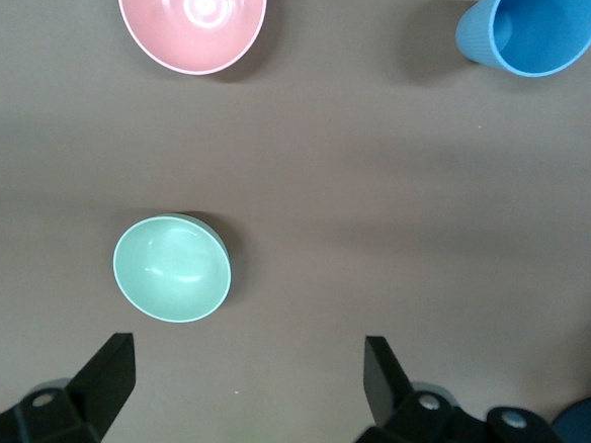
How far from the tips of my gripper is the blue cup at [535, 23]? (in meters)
I estimate 0.384m.
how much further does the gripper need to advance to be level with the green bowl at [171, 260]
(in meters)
0.324m or so.
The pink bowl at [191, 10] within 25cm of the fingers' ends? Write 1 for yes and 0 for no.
0
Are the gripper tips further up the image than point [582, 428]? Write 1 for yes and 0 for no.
1.
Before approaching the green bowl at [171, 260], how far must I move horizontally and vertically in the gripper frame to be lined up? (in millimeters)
The gripper should go 121mm to the left and 51mm down.
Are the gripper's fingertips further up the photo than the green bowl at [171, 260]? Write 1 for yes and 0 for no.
0.
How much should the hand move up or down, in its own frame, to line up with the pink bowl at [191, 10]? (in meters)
The up/down move of the end effector in its own frame that lines it up with the pink bowl at [191, 10] is 0.225m up.
